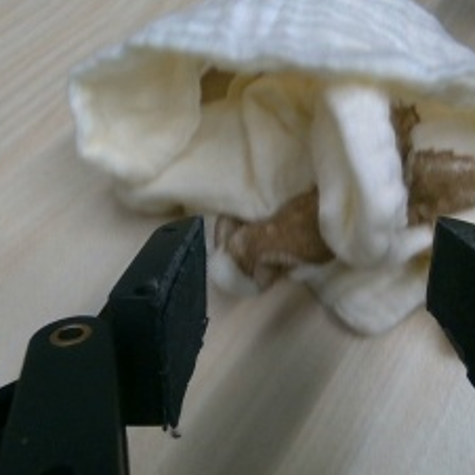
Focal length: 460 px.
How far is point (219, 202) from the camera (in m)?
0.14
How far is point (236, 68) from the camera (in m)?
0.12
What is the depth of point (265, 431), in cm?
12.7
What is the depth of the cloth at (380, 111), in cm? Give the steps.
Physical span: about 8.9 cm
Edges: (298, 278), (428, 16)
Apparent span = sqrt((428 - 298)^2 + (278 - 16)^2) = 292 px
Depth = focal length * physical span / apparent span = 460 * 8.9 / 292 = 14.0 cm
